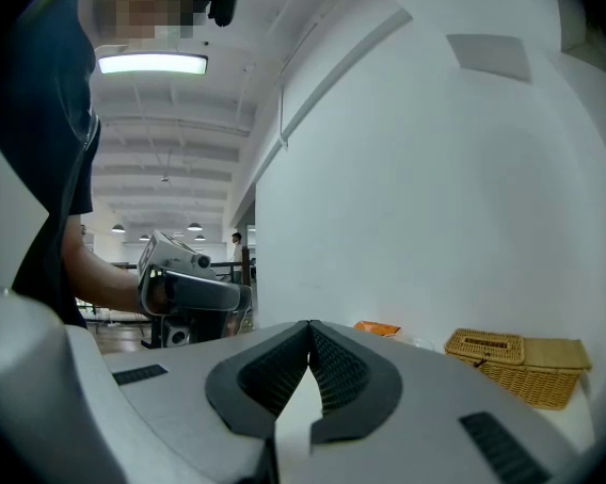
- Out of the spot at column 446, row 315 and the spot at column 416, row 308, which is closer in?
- The spot at column 446, row 315, by the look of it.
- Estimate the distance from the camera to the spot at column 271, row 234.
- Estimated at 1579 mm.
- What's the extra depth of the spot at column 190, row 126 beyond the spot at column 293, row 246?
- About 995 mm.
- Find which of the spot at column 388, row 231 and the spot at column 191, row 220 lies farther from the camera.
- It would be the spot at column 191, row 220.
